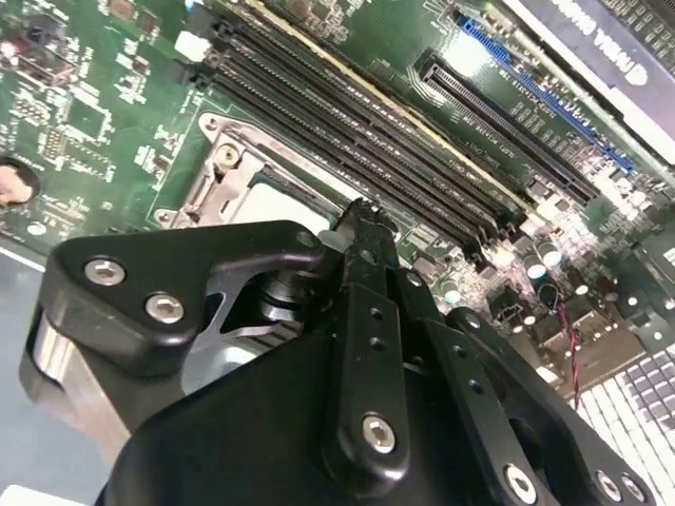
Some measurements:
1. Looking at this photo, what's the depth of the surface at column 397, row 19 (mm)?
approximately 146 millimeters
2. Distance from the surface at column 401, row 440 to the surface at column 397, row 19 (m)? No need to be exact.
approximately 0.14 meters
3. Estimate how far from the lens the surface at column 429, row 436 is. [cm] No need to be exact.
approximately 7 centimeters
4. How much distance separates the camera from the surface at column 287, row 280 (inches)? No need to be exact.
approximately 4 inches
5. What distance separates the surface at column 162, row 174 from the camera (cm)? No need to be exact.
approximately 19 centimeters
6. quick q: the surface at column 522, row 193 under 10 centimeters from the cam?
no
